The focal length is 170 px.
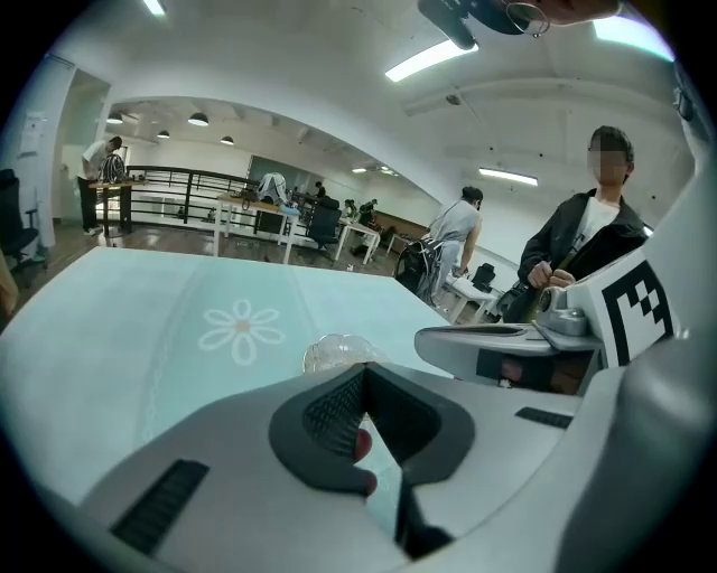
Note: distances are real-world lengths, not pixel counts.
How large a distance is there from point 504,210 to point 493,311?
8.336 ft

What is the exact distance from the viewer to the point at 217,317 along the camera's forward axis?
25.0 centimetres

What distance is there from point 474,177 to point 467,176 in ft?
0.718

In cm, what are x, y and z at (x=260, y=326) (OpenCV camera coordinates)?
(-18.3, 7.5, 28.0)

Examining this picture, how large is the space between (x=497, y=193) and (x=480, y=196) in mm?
3618

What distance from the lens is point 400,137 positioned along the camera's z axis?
2.661 m

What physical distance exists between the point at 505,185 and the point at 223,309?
5.189 metres

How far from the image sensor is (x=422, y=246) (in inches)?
43.90

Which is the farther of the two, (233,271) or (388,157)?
(388,157)

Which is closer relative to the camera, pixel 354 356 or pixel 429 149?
pixel 354 356

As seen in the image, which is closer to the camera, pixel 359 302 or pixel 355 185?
pixel 359 302

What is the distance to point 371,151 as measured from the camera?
8.488 ft

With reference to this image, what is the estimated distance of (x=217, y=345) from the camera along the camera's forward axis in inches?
8.20

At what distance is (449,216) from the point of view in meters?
1.186

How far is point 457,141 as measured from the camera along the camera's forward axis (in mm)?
2639

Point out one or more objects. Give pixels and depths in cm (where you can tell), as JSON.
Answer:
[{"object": "dark jacket", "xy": [604, 251]}, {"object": "plate", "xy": [331, 351], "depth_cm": 27.4}]

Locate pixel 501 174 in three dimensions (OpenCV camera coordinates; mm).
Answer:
(2548, -2023, 2203)

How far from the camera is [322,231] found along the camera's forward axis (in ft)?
8.737
